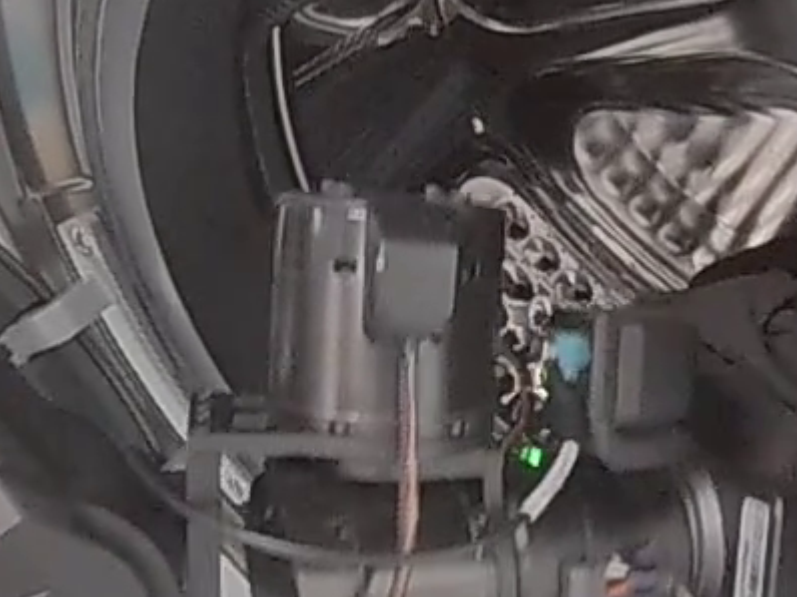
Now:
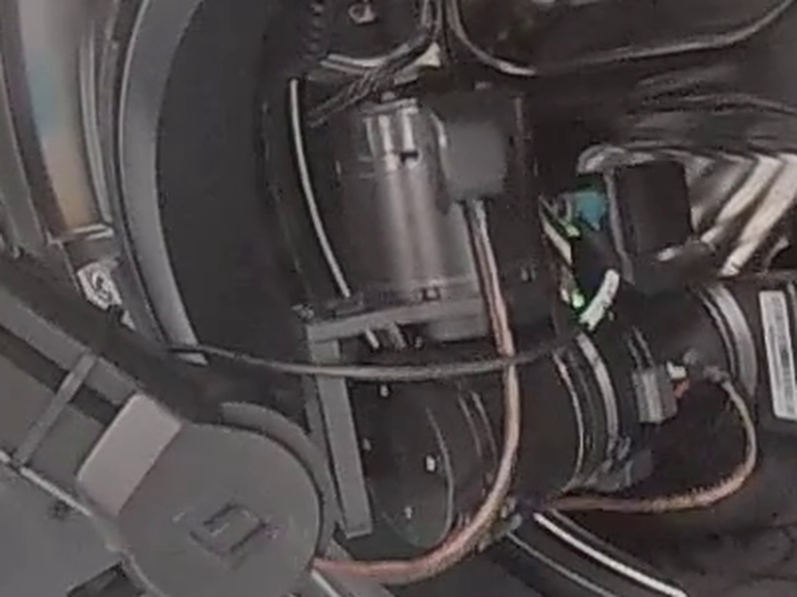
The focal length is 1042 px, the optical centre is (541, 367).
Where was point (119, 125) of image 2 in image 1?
[96, 72]
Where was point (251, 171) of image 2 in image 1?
[232, 120]
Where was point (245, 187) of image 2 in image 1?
[226, 137]
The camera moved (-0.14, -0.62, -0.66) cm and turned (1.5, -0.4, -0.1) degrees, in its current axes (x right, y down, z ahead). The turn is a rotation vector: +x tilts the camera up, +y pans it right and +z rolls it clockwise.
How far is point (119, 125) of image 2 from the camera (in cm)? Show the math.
Same point in image 1: (96, 72)
Lens distortion: too large to triangulate
Estimated depth ~ 28.2 cm
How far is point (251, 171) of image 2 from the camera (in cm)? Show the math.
Same point in image 1: (232, 120)
Lens distortion: too large to triangulate
Estimated depth ~ 31.8 cm
